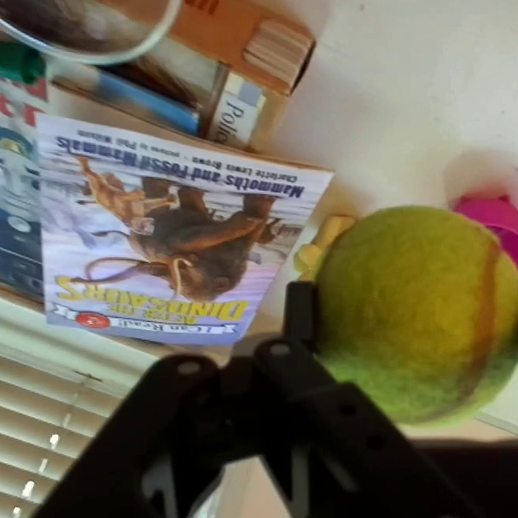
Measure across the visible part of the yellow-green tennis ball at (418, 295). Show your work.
Actual span ≈ 5.6 cm
Edges: (418, 207), (418, 423)
Apparent span = 423 − 207 = 216 px
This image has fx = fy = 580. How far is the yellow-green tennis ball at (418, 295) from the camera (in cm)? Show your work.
Depth = focal length × actual span / apparent span = 580 × 5.6 / 216 = 15.0 cm
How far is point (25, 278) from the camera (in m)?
0.452
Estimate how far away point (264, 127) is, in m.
0.296
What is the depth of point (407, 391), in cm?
14.1
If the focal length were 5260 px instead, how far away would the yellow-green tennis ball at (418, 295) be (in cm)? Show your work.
Depth = focal length × actual span / apparent span = 5260 × 5.6 / 216 = 136.4 cm
